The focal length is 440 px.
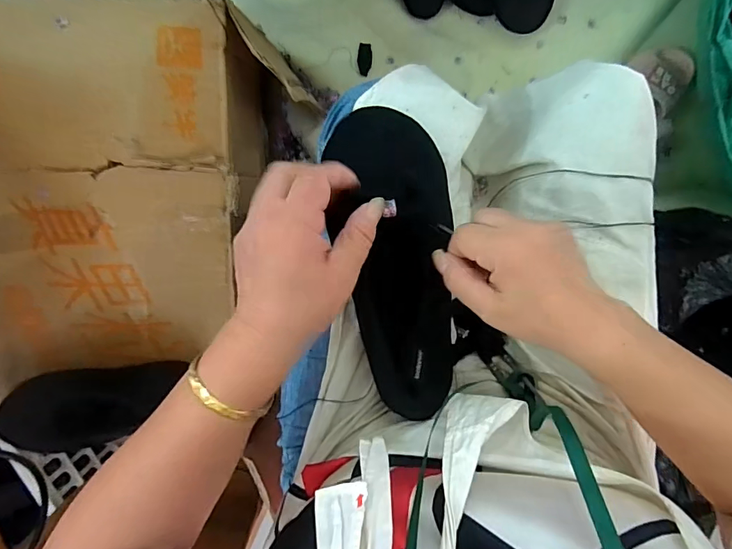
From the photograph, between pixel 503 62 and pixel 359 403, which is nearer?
pixel 359 403

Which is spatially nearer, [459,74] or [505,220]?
[505,220]

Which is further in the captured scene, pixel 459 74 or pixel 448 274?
pixel 459 74

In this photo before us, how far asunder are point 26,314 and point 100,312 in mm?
89

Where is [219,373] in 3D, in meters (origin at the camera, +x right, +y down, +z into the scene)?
(-0.090, 0.061, 0.286)

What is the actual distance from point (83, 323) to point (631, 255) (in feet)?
1.985

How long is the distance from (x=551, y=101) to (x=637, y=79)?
0.233 feet

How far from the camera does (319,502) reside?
248 mm

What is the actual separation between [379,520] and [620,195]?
0.316m

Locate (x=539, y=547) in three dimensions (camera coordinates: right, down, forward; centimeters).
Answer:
(8.9, 13.8, 22.8)

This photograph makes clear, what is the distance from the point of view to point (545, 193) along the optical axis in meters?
0.384

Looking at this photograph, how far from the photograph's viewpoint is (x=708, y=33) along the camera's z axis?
1.779 ft

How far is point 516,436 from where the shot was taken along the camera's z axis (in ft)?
1.032

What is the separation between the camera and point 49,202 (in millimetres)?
517

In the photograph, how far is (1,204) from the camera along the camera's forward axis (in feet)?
1.725

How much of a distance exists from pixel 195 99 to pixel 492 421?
47.2 centimetres

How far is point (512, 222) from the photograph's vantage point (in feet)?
0.964

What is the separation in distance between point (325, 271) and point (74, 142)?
406 millimetres

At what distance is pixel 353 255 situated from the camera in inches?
11.49

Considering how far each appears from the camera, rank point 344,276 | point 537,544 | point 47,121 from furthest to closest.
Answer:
1. point 47,121
2. point 344,276
3. point 537,544

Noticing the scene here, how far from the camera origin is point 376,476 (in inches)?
10.19

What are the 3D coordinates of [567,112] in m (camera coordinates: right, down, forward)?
(0.181, -0.145, 0.372)

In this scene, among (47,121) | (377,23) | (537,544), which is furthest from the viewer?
(377,23)
